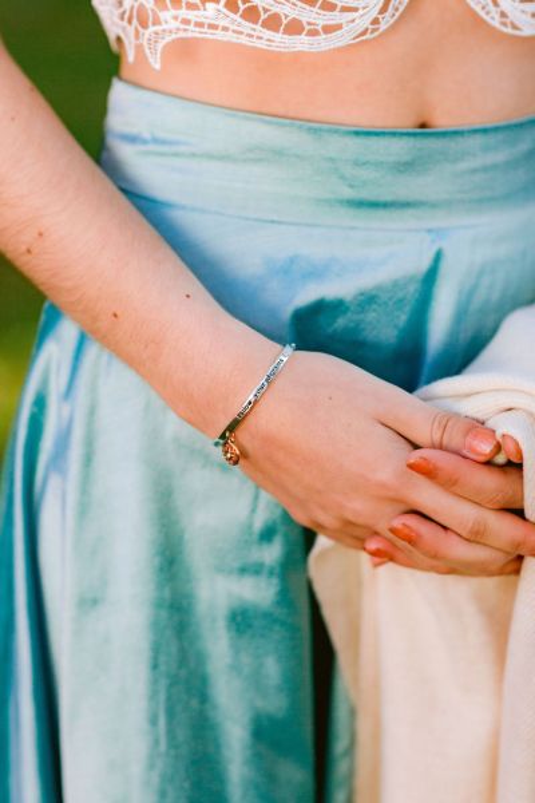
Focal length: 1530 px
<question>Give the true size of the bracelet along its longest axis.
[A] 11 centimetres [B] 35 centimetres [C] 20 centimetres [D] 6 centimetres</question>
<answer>[D] 6 centimetres</answer>
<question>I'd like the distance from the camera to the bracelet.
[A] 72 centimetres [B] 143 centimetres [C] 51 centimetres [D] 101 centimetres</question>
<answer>[A] 72 centimetres</answer>
